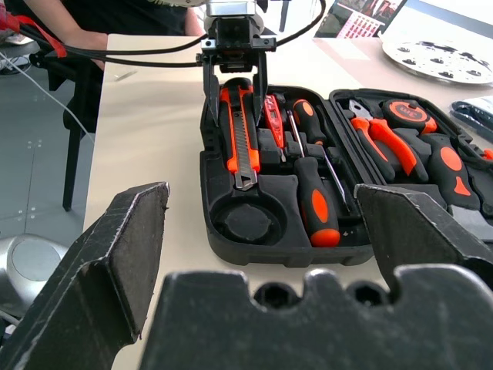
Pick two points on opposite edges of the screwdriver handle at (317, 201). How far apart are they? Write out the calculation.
Real size ≈ 2.5 cm
Edge pixels: (300, 207), (329, 198)
Apparent size = √((329 - 300)² + (207 - 198)²) = 30 px
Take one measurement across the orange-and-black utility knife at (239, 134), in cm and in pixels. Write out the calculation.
Real size ≈ 3.2 cm
Edge pixels: (223, 136), (256, 133)
Apparent size = √((256 - 223)² + (136 - 133)²) = 33 px
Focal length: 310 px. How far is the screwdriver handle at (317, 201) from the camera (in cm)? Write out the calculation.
Depth = focal length × real size / apparent size = 310 × 2.5 / 30 = 25.8 cm
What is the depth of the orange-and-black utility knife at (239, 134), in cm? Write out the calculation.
Depth = focal length × real size / apparent size = 310 × 3.2 / 33 = 30.1 cm
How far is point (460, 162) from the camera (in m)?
0.304
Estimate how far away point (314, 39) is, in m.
0.651
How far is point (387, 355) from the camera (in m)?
0.040
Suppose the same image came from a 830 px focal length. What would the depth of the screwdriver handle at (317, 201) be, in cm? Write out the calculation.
Depth = focal length × real size / apparent size = 830 × 2.5 / 30 = 69.2 cm
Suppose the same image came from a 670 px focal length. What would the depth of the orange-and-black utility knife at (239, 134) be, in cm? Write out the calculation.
Depth = focal length × real size / apparent size = 670 × 3.2 / 33 = 65.0 cm
